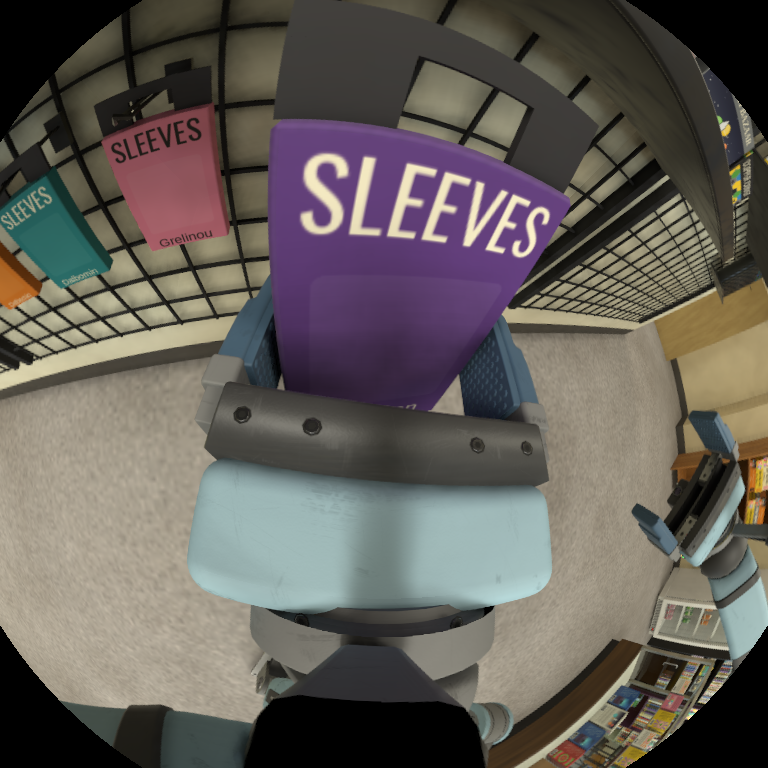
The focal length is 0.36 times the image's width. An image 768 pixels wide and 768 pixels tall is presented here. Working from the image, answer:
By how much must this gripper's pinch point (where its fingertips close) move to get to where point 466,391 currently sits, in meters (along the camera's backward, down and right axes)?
(-0.003, 0.036, 0.039)

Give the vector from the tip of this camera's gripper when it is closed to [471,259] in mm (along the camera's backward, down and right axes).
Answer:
(53, -6, 25)

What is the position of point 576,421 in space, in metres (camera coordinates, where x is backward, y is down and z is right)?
(-1.063, 0.177, 0.910)

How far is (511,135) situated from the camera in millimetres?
210

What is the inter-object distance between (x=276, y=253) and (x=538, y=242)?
0.261 ft

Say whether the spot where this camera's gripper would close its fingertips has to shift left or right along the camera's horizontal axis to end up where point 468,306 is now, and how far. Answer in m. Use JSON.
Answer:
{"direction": "right", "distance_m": 0.029}

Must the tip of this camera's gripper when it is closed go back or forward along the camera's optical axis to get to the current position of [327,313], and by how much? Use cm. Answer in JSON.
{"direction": "back", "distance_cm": 4.8}

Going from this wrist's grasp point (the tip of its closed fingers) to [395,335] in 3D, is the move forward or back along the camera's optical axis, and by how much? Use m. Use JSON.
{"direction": "back", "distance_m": 0.030}

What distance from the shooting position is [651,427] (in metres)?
1.39

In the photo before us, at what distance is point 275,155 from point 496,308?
90 mm

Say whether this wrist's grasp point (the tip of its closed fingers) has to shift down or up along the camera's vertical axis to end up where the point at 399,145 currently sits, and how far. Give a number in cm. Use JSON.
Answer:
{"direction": "up", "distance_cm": 1.7}

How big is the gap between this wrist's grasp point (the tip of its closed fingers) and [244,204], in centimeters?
30.0

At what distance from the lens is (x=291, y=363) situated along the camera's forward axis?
94 millimetres

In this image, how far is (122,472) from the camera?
0.52m

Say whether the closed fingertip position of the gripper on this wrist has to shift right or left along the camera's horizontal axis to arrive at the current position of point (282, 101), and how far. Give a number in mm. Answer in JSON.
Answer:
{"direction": "left", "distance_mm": 21}

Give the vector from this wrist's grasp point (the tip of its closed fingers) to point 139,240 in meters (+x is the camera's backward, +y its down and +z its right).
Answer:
(-0.101, -0.163, -0.334)

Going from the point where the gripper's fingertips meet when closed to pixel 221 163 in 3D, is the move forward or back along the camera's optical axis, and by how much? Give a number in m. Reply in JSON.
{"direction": "forward", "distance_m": 0.065}

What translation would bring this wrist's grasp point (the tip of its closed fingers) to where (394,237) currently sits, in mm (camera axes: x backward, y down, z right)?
(65, -5, 1)

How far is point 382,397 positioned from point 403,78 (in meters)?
0.13

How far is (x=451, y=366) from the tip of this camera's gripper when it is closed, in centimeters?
3.9
